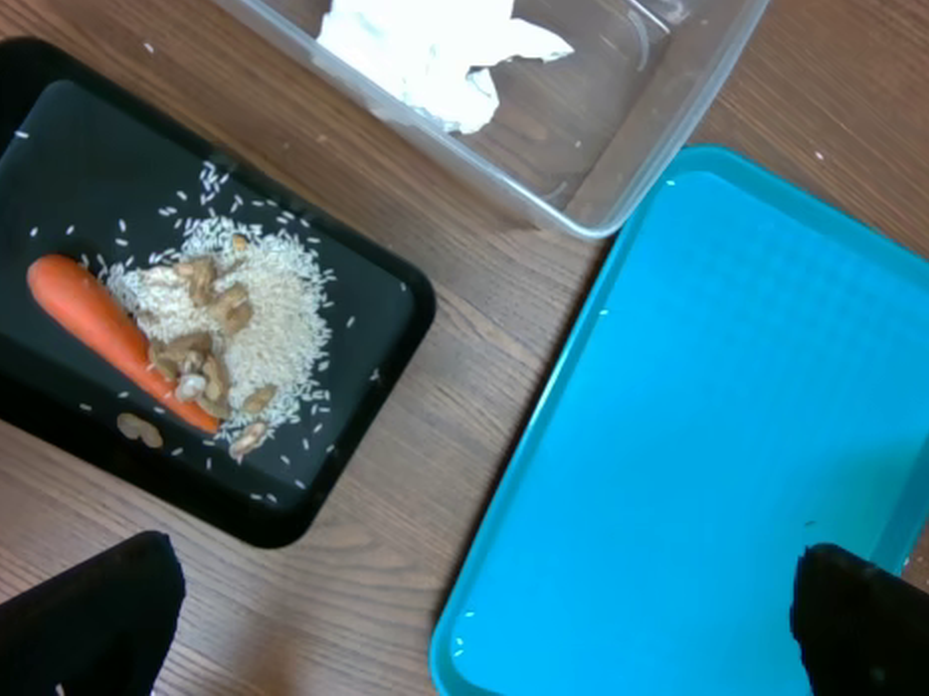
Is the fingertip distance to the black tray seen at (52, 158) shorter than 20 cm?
no
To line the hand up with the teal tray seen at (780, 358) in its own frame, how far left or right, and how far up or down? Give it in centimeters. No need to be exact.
21 to the right / 14 down
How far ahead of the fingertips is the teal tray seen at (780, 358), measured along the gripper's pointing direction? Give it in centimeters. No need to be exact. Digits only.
34
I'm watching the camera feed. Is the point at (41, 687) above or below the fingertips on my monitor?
below
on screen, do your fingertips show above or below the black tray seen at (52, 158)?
below
